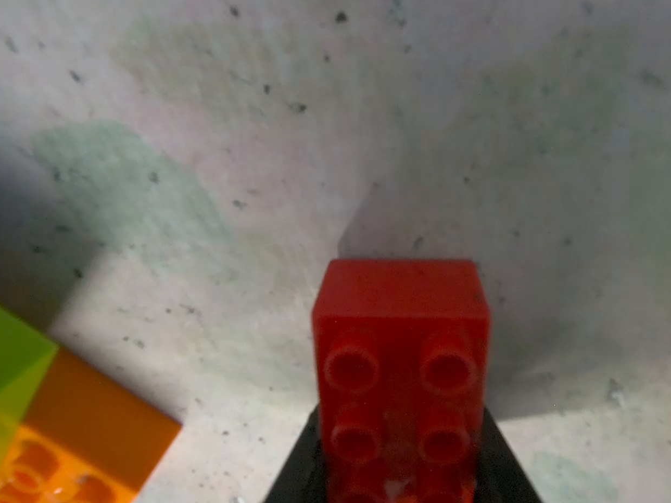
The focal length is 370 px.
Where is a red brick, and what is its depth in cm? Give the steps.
Location: (400, 376)
Edges: (318, 389), (483, 389)
Span in the image = 483 - 318 = 165 px
True span ~ 3.1 cm
Depth = focal length * true span / span in the image = 370 * 3.1 / 165 = 7.0 cm
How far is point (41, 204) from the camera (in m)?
0.09
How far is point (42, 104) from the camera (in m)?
0.08
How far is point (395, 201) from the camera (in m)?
0.08
